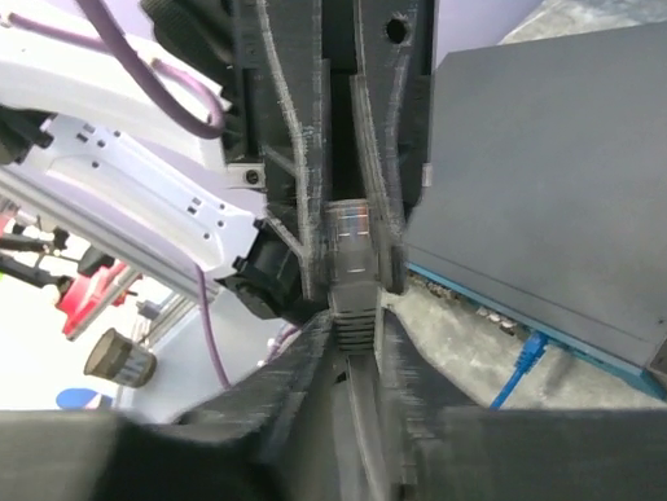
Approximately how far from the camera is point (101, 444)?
0.111 feet

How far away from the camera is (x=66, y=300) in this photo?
1468mm

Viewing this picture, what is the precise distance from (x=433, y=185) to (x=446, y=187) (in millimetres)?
22

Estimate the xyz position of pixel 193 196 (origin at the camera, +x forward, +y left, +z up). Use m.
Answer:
(0.487, 0.129, 0.051)

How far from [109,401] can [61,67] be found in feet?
7.833

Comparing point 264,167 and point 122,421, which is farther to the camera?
point 264,167

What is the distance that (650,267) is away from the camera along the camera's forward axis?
0.996 feet

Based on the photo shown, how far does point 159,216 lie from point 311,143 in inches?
14.47

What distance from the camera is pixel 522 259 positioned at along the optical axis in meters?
0.385

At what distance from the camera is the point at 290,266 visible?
0.537m

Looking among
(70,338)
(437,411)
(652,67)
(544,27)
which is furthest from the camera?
(70,338)

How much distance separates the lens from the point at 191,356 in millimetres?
843

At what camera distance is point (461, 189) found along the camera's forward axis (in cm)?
49.2

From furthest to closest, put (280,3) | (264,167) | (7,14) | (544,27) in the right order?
(544,27) > (7,14) > (264,167) > (280,3)

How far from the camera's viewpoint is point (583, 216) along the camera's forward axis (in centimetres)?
36.4

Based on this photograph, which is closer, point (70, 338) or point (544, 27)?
point (544, 27)

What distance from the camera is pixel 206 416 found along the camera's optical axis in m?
0.075

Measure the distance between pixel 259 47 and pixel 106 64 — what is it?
19.8cm

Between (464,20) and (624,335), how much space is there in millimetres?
565

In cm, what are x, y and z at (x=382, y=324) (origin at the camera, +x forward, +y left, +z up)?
(12.8, -1.3, -1.9)

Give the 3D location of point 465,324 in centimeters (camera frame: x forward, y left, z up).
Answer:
(45.1, -11.9, -6.7)

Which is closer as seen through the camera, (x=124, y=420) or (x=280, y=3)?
(x=124, y=420)

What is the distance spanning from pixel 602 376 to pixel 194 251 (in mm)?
364
